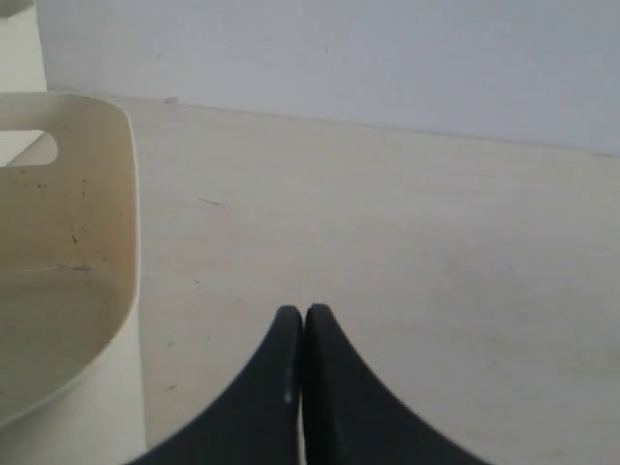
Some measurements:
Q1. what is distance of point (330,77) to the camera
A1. Roughly 62.8 cm.

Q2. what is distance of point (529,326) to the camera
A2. Roughly 37.0 cm.

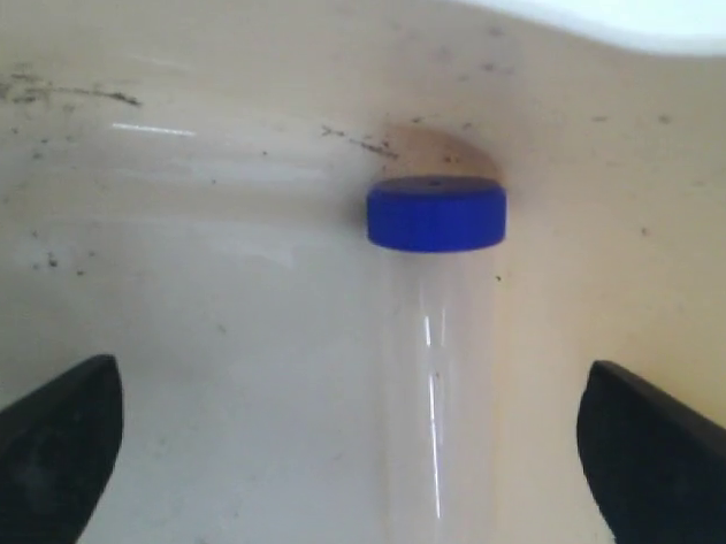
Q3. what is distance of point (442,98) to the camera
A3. Roughly 15.8 cm.

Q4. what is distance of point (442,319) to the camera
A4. Roughly 16.7 cm.

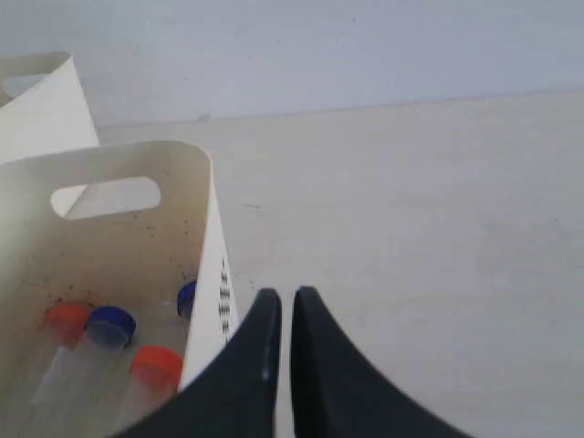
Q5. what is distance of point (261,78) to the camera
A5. Roughly 64.2 cm.

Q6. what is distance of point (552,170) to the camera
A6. Roughly 46.8 cm.

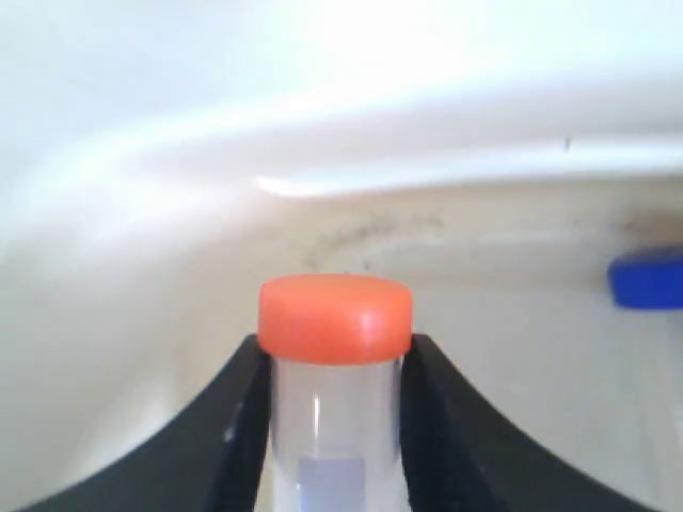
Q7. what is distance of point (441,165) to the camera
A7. Roughly 19.8 cm.

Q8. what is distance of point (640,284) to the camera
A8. Roughly 16.4 cm.

